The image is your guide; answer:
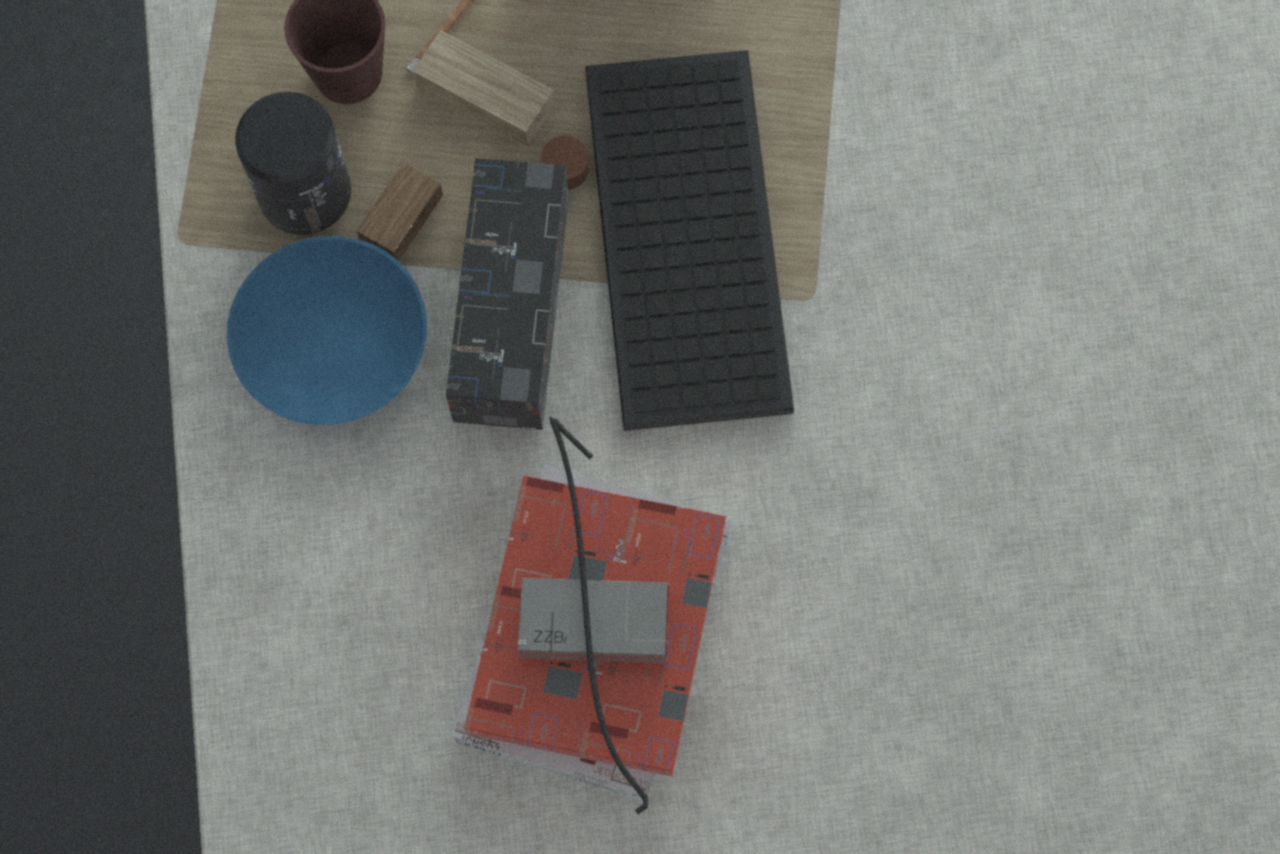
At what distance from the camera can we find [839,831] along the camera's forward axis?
1753mm

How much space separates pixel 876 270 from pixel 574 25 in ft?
1.035

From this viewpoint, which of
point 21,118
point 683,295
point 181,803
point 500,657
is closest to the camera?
point 500,657

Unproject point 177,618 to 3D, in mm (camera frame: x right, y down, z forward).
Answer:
(-499, 207, 2627)

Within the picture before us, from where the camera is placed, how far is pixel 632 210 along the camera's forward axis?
187.9cm

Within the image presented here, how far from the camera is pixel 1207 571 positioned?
180.7cm

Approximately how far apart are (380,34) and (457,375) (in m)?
0.277

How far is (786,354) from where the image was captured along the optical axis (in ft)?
6.060

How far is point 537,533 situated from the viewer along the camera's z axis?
177.3 centimetres

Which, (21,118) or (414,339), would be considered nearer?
(414,339)

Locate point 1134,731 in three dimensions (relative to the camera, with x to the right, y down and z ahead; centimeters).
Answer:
(36.0, 22.2, 177.2)

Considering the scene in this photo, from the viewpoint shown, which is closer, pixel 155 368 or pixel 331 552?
pixel 331 552

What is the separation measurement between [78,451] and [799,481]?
1129 mm

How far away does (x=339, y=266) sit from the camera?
6.142ft

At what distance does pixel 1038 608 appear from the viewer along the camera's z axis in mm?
1800

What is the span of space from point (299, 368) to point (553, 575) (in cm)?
26.6

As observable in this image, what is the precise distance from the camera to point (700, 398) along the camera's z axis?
6.013 feet
